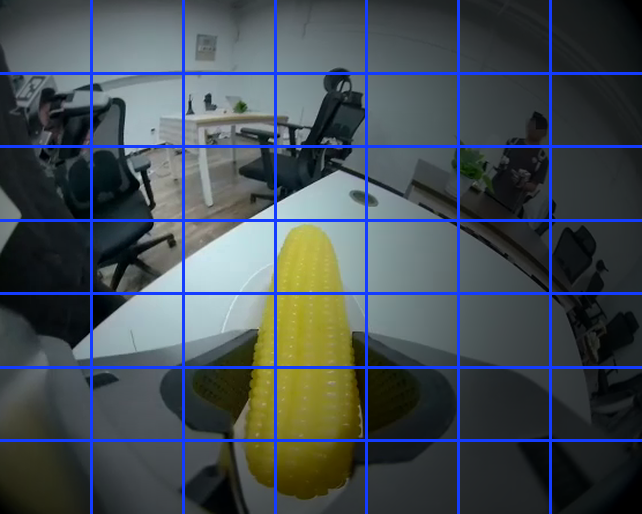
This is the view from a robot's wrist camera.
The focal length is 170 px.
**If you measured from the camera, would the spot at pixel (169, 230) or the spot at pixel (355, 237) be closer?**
The spot at pixel (355, 237).

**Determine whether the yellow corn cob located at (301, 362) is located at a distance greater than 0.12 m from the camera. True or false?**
False.

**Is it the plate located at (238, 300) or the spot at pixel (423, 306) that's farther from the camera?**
The spot at pixel (423, 306).

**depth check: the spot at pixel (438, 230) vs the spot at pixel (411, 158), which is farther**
The spot at pixel (411, 158).

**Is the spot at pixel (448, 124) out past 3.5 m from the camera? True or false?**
False.

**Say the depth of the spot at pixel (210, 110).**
1.431 m.

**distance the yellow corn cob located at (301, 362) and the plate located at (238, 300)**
0.098 m.

